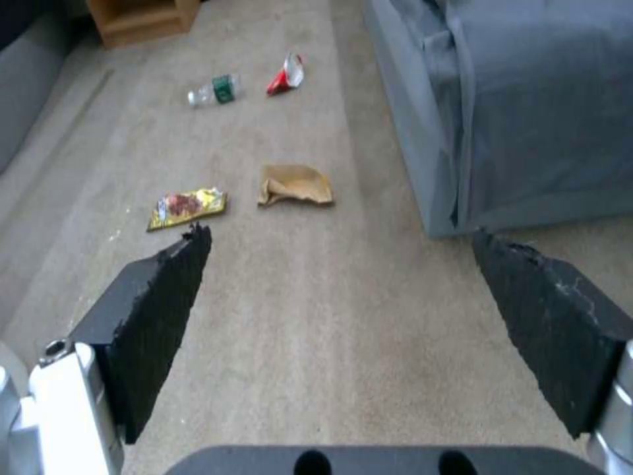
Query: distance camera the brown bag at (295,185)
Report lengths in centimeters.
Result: Somewhere near 73.9 cm.
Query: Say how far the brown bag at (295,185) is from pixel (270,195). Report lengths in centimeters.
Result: Looks like 6.7 cm.
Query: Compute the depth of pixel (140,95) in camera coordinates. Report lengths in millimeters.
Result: Roughly 1202 mm from the viewpoint.
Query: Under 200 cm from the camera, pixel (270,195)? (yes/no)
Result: yes
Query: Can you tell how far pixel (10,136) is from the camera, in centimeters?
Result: It's 106.5 cm away.
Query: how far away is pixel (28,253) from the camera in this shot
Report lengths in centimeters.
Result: The depth is 79.4 cm.
